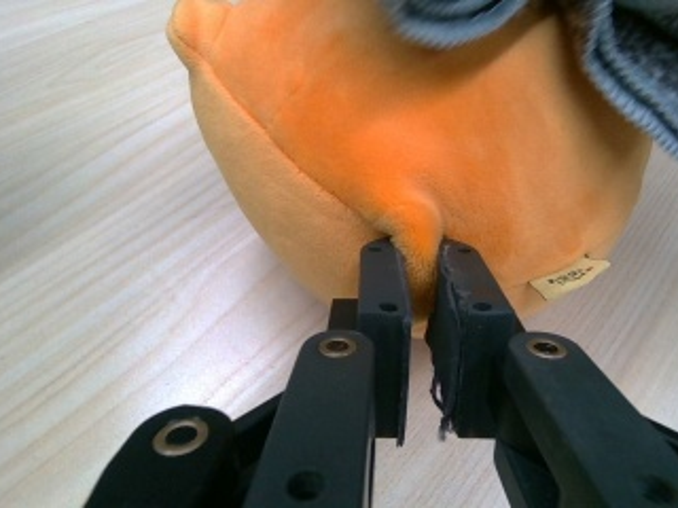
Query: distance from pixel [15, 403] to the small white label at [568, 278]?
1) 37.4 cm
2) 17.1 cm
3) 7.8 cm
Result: 2)
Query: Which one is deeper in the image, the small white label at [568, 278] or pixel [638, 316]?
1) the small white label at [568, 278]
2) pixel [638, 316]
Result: 2)
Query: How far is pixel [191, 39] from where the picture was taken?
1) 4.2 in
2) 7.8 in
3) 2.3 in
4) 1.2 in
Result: 1)
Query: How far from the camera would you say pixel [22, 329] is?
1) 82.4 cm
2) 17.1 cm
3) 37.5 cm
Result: 2)
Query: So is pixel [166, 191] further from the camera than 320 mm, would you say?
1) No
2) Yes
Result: 1)
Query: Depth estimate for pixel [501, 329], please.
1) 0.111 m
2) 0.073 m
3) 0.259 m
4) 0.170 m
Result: 2)
